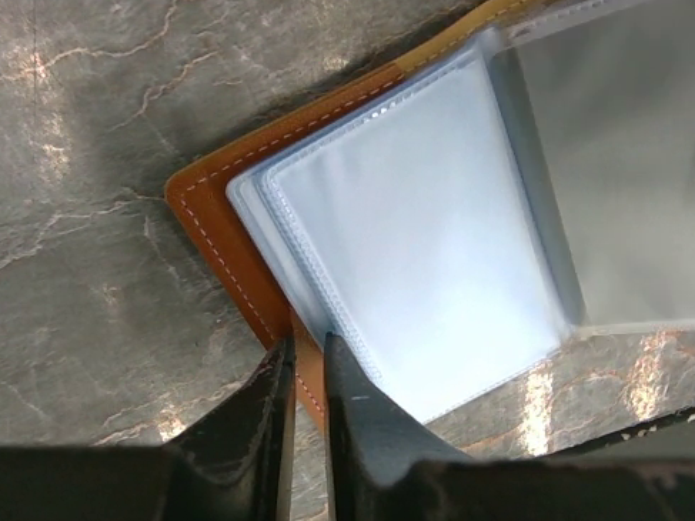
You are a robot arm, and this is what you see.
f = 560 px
Seen from the camera, the spot at pixel column 453, row 400 lies at a depth of 6 inches.
The spot at pixel column 54, row 122 appears at a camera distance of 4 inches.
Measured from the camera, the spot at pixel column 488, row 234 is 6 inches away.
In terms of distance to the camera, between the spot at pixel column 425, row 323 and the spot at pixel column 110, row 213 the larger belongs to the spot at pixel column 425, row 323.
